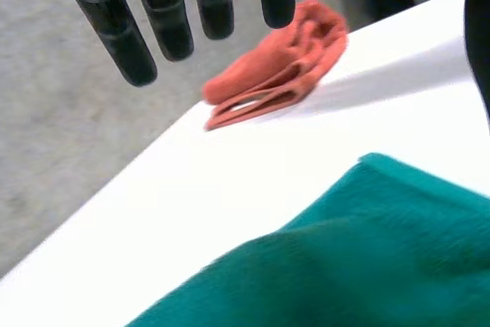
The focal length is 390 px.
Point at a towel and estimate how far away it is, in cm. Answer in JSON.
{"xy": [276, 76], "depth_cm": 53.7}
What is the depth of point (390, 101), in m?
0.365
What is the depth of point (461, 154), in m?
0.249
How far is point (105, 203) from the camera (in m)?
0.607
